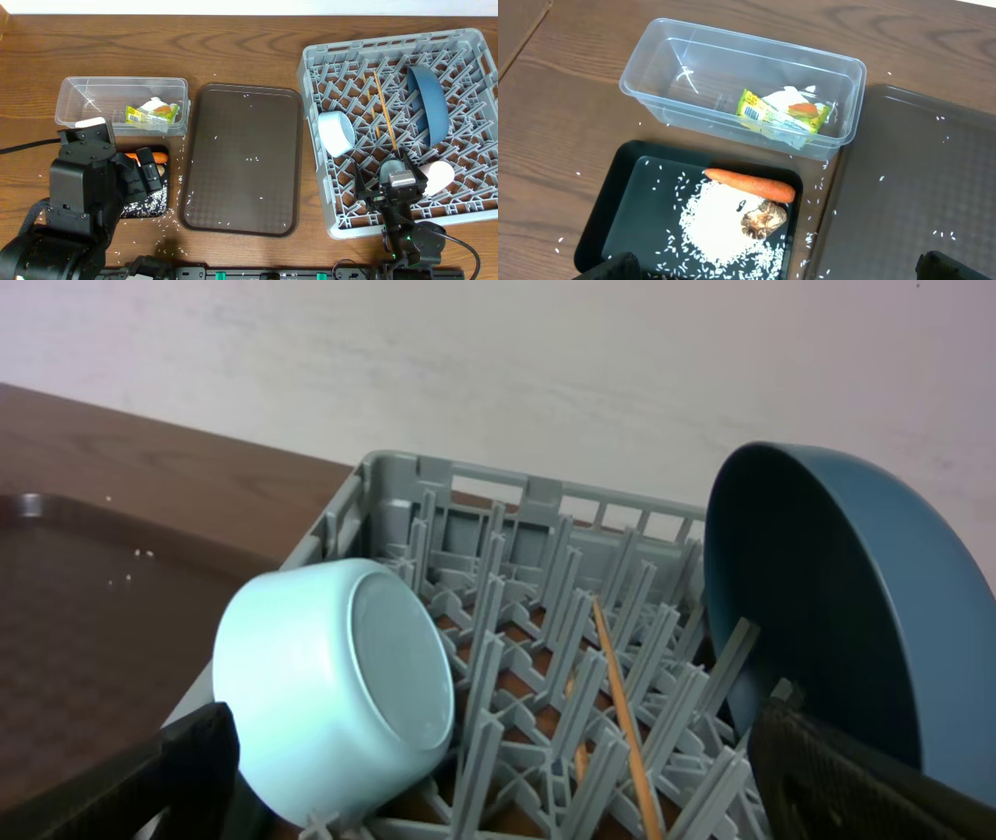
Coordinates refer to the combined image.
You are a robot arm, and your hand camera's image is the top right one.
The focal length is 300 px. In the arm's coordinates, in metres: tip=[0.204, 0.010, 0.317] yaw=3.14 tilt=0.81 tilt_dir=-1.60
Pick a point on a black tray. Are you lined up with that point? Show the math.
Black tray: at (611, 213)
Going straight down, the gripper lands at: (772, 270)
Gap right in the image ≈ -0.230 m
Gap up in the image ≈ 0.074 m
Image right, in the arm's axes = (cos(yaw), sin(yaw)) = (cos(3.14), sin(3.14)) = (-1.000, 0.002)
Image up, in the arm's axes = (-sin(yaw), cos(yaw)) = (-0.002, -1.000)
Move = gap right × image right + gap up × image up = -0.230 × (-1.000, 0.002) + 0.074 × (-0.002, -1.000) = (0.230, -0.074) m
Target = tip + move = (0.204, 0.010) + (0.230, -0.074) = (0.434, -0.064) m
Distance to move = √(0.230² + (-0.074)²) = 0.242 m
Lined up (within 0.02 m)? 0.242 ≥ 0.02, so no
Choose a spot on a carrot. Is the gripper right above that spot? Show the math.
Carrot: at (752, 185)
Going straight down, the gripper lands at: (772, 270)
Gap right in the image ≈ -0.030 m
Gap up in the image ≈ 0.114 m
Image right, in the arm's axes = (cos(yaw), sin(yaw)) = (cos(3.14), sin(3.14)) = (-1.000, 0.002)
Image up, in the arm's axes = (-sin(yaw), cos(yaw)) = (-0.002, -1.000)
Move = gap right × image right + gap up × image up = -0.030 × (-1.000, 0.002) + 0.114 × (-0.002, -1.000) = (0.030, -0.114) m
Target = tip + move = (0.204, 0.010) + (0.030, -0.114) = (0.234, -0.104) m
Distance to move = √(0.030² + (-0.114)²) = 0.118 m
Lined up (within 0.02 m)? 0.118 ≥ 0.02, so no
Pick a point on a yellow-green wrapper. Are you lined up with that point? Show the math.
Yellow-green wrapper: at (762, 109)
Going straight down, the gripper lands at: (772, 270)
Gap right in the image ≈ -0.020 m
Gap up in the image ≈ 0.222 m
Image right, in the arm's axes = (cos(yaw), sin(yaw)) = (cos(3.14), sin(3.14)) = (-1.000, 0.002)
Image up, in the arm's axes = (-sin(yaw), cos(yaw)) = (-0.002, -1.000)
Move = gap right × image right + gap up × image up = -0.020 × (-1.000, 0.002) + 0.222 × (-0.002, -1.000) = (0.020, -0.222) m
Target = tip + move = (0.204, 0.010) + (0.020, -0.222) = (0.224, -0.212) m
Distance to move = √(0.020² + (-0.222)²) = 0.223 m
Lined up (within 0.02 m)? 0.223 ≥ 0.02, so no
